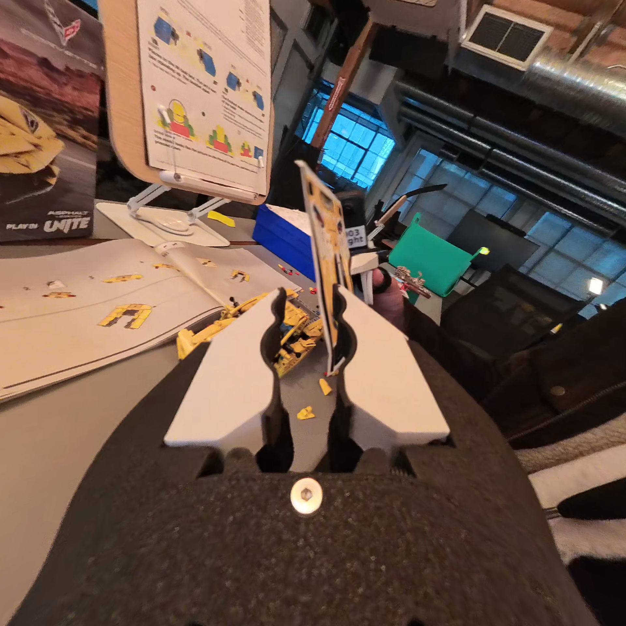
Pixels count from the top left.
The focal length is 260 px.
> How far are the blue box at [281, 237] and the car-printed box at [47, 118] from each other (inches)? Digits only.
18.9
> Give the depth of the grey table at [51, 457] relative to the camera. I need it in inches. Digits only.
7.3
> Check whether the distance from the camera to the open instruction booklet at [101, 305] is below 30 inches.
yes
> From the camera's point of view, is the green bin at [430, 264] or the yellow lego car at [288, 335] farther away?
green bin
